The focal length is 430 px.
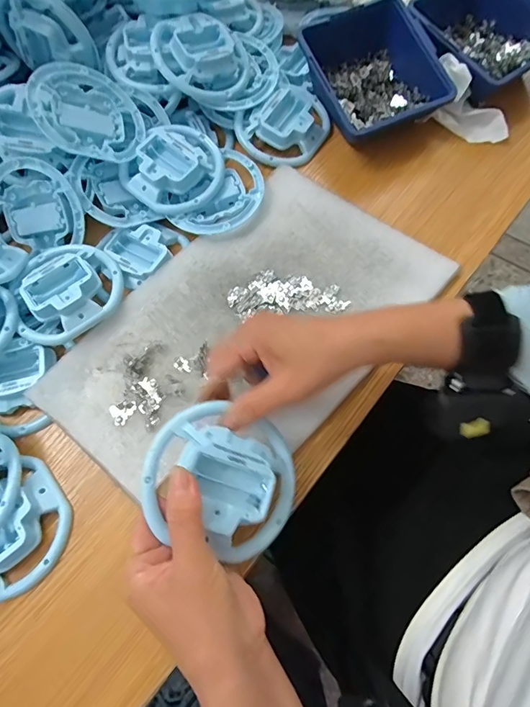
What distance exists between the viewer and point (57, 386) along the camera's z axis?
36.6 cm

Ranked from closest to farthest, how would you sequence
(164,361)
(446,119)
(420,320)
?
(420,320), (164,361), (446,119)

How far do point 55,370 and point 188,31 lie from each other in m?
0.359

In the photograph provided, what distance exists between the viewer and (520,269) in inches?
46.09

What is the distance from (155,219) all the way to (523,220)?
1.154 metres

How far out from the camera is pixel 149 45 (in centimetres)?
43.3

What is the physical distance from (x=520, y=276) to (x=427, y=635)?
1111mm

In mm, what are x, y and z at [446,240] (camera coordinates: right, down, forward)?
(171, -107, 403)

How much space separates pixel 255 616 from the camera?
0.253 m

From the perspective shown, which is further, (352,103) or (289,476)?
(352,103)

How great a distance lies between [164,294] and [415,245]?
0.787 feet

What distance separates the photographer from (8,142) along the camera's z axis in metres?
0.407

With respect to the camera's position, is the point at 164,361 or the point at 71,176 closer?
the point at 164,361

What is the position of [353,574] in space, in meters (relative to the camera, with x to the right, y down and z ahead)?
(0.079, 0.197, 0.382)

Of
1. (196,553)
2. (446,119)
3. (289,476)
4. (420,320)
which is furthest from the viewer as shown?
(446,119)

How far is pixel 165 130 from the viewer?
434mm

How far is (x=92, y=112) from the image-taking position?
0.416 metres

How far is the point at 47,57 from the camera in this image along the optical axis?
1.433 ft

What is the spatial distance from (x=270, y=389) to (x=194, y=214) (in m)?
0.234

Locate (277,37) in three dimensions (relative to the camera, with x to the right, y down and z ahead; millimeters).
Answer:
(15, -366, 494)

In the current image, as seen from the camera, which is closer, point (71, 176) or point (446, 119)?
point (71, 176)

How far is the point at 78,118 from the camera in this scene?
1.331ft

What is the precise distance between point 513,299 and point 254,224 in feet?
0.801
